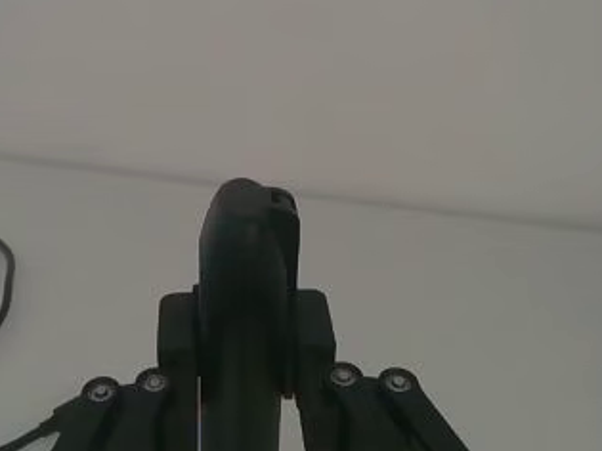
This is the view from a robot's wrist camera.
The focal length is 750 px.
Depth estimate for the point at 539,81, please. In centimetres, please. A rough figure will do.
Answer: Around 50 centimeters.
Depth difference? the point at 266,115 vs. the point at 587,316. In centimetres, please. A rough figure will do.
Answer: Around 11 centimeters.
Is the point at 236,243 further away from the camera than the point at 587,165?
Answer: No.
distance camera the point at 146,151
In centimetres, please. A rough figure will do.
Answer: Around 56 centimeters.
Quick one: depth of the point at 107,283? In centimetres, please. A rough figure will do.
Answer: Around 42 centimeters.
